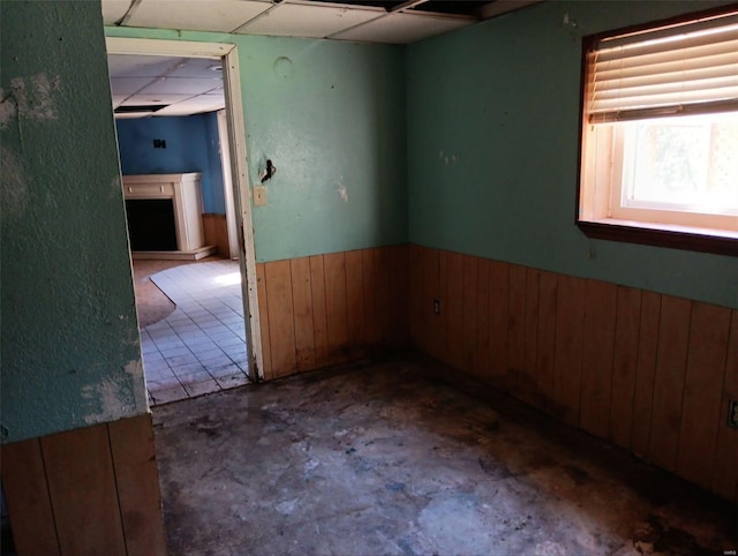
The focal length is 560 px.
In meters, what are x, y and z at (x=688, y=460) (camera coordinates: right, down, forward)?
(1.38, 0.79, 2.41)

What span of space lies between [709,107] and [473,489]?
1.82 metres

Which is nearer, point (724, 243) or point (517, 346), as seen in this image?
point (724, 243)

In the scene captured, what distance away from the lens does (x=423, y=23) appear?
3139 millimetres

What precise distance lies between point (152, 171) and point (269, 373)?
19.8 ft

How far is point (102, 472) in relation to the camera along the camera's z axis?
1.33 metres

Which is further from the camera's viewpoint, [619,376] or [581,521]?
[619,376]

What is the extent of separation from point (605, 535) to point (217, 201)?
7.39 meters

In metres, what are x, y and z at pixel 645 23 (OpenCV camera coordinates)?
(1.14, -1.05, 2.30)

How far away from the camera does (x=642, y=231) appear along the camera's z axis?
7.97ft

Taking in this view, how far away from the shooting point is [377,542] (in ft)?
6.97

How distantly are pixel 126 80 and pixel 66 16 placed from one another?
4.00 m

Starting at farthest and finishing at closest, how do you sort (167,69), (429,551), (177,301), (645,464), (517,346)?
(177,301) > (167,69) > (517,346) > (645,464) > (429,551)

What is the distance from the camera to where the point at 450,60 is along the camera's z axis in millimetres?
3420

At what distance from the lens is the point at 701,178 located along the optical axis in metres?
2.34

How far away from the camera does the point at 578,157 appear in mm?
2701

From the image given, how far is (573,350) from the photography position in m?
2.89

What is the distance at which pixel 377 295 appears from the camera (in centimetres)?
402

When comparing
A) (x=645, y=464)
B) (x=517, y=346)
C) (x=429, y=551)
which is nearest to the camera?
(x=429, y=551)

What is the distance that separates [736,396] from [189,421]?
2675 millimetres

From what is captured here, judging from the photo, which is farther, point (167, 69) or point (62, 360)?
point (167, 69)

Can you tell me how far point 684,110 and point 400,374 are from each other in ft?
7.41

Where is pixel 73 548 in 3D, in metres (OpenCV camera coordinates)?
(-0.70, 0.64, 1.33)
